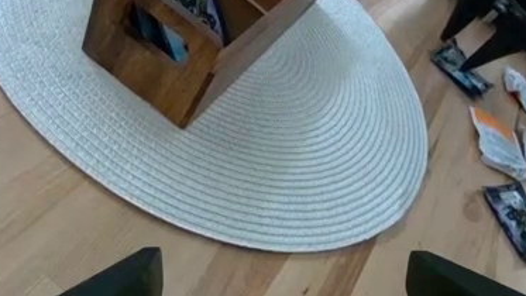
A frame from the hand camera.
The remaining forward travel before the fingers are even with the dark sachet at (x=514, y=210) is 11 in.
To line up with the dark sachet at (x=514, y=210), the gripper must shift right.
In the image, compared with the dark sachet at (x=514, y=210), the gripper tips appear lower.
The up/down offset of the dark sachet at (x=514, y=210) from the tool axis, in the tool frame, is 4 in down.
